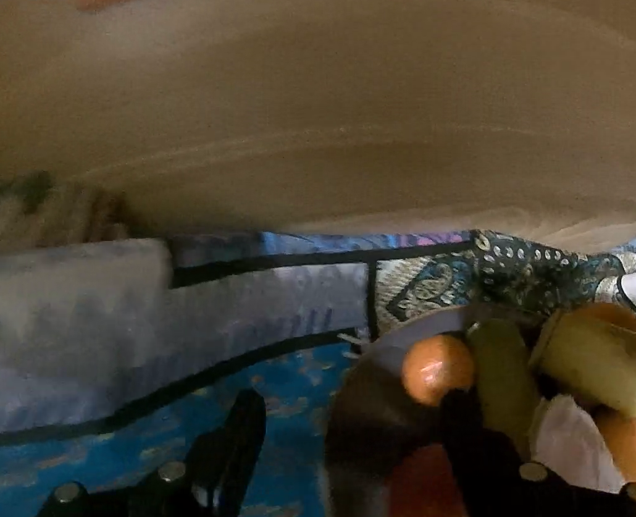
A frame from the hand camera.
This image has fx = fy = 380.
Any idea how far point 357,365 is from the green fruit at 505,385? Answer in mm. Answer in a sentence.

The vector from point 357,365 to the green fruit at 505,385 has a length of 76 mm.

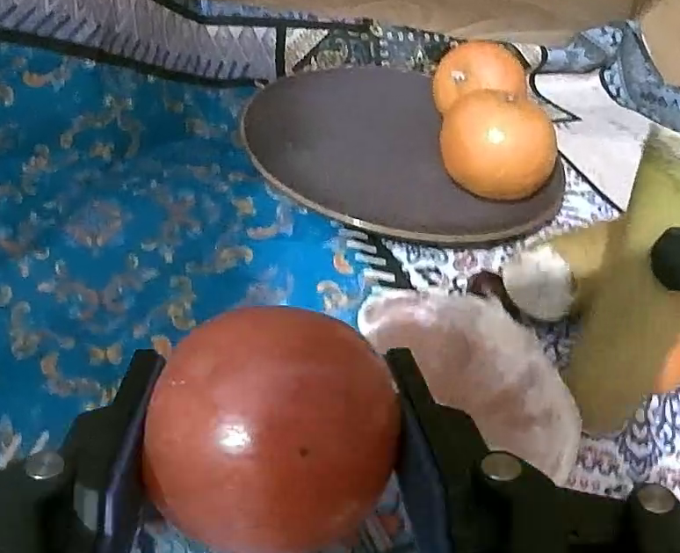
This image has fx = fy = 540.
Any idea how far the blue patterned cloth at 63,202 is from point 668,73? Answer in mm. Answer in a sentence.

The vector from the blue patterned cloth at 63,202 to point 668,73 has a length of 541 mm.

